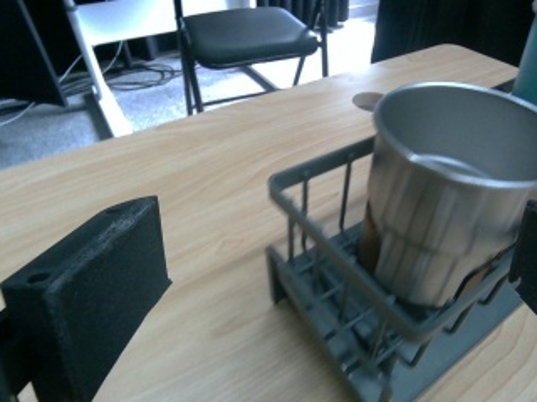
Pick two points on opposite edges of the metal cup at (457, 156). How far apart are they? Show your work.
Real span ≈ 9.4 cm
Endpoints: (379, 253), (507, 96)
Span in pixels = √((507 − 379)² + (253 − 96)²) = 203 px
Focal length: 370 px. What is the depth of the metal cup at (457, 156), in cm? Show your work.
Depth = focal length × real span ÷ span in pixels = 370 × 9.4 ÷ 203 = 17.1 cm
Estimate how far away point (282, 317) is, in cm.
22.5
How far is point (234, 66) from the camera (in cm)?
100.8
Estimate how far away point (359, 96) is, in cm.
44.3
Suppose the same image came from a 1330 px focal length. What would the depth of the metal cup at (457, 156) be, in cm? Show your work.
Depth = focal length × real span ÷ span in pixels = 1330 × 9.4 ÷ 203 = 61.6 cm
